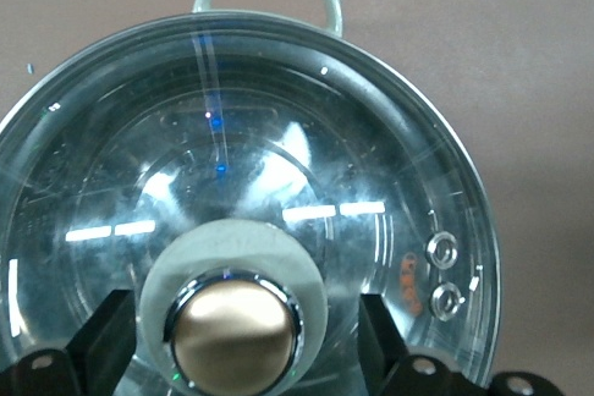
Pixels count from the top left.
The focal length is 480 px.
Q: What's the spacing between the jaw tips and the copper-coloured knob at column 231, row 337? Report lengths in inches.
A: Approx. 0.7 inches.
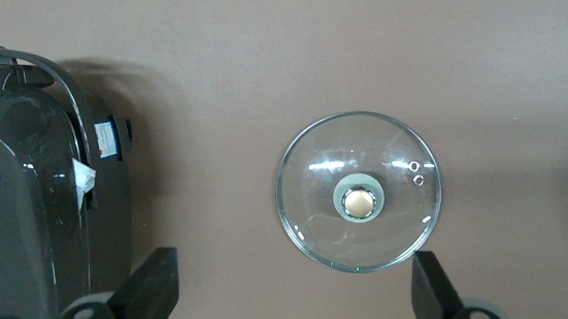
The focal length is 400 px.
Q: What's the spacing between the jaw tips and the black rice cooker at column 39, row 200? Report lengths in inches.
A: Approx. 15.7 inches.
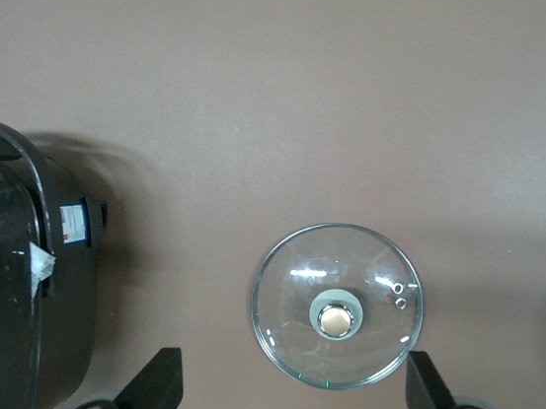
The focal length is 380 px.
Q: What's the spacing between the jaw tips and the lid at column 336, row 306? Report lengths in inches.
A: Approx. 12.9 inches.
